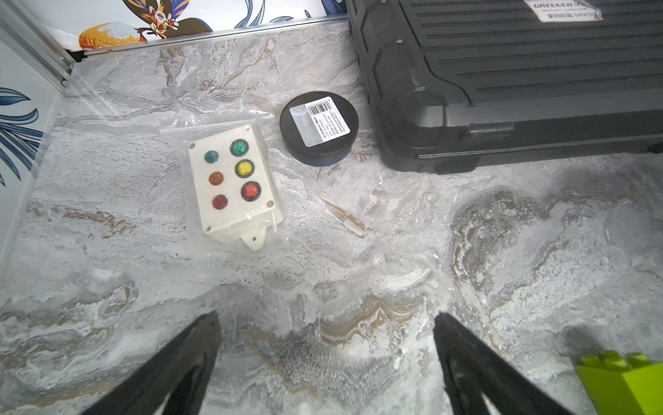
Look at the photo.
Query: How far are the fingers' ends from the white button box near (229, 184)?
Result: 5.4 inches
Query: What is the projected distance from the fingertips to the black puck near (320, 128) along the approach direction?
Result: 7.1 inches
Query: If the end effector should aim straight at the black puck near (320, 128), what in-plane move is needed?
Result: left by 0.2 inches and up by 1.5 inches
